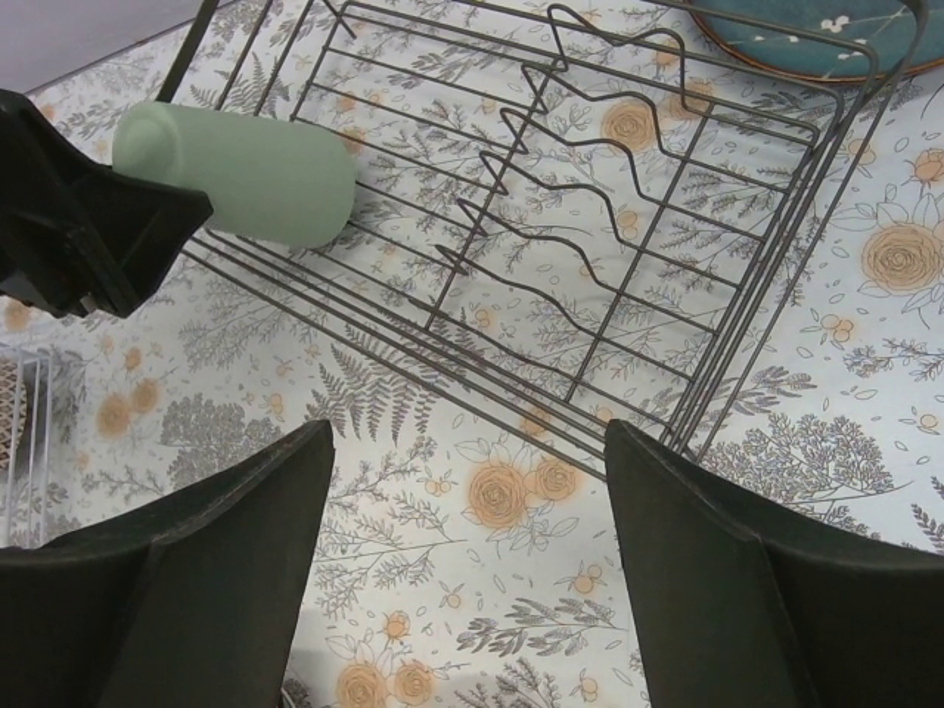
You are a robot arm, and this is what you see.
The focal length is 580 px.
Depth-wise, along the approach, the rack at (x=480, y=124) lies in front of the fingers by 329 mm.
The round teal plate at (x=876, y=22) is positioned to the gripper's right.
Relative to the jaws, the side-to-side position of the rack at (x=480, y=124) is 5 mm right.
